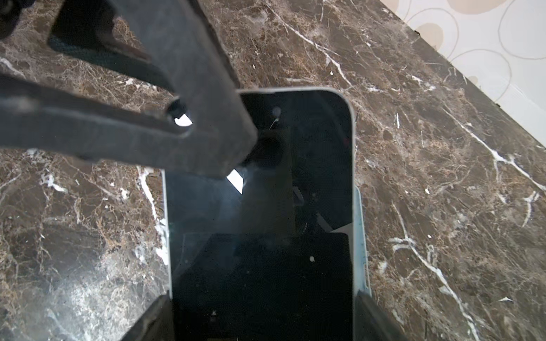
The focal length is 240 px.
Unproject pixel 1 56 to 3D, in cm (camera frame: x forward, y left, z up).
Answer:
(27.5, 33.1, 13.1)

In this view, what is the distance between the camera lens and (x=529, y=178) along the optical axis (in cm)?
36.2

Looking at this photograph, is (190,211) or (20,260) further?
(20,260)

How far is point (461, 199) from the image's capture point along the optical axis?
0.323 m

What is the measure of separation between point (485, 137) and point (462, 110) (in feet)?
0.164

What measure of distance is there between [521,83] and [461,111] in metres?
0.128

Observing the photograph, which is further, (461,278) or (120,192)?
(461,278)

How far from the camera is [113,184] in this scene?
9.61 inches

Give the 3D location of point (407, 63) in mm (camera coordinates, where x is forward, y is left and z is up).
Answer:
(412, -228, 170)

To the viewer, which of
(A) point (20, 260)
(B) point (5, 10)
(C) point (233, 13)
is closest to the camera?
(B) point (5, 10)

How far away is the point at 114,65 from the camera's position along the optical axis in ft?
0.339

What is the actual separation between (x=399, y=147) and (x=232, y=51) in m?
0.273

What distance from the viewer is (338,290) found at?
8.8cm

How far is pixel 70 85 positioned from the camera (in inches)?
10.94

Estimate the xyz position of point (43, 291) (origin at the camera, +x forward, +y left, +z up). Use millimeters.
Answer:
(199, 203, -100)

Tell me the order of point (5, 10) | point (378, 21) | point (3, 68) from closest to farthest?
point (5, 10) < point (3, 68) < point (378, 21)

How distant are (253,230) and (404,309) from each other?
0.249 meters

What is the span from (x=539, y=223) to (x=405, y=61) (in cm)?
28.8

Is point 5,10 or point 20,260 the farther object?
point 20,260

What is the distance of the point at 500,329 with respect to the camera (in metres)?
0.266

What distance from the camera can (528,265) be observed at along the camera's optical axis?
0.996 feet

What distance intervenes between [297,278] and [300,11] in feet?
1.446

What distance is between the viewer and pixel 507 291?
0.934 feet
